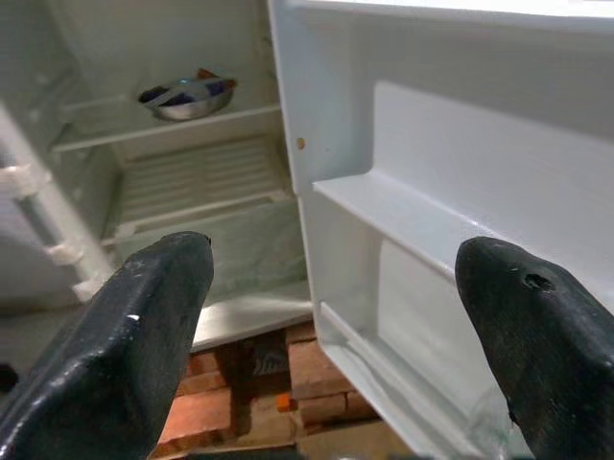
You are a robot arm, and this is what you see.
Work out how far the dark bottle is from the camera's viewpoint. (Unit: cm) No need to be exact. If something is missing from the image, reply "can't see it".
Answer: can't see it
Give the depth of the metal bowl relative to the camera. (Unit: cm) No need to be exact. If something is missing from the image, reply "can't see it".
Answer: Around 61 centimetres
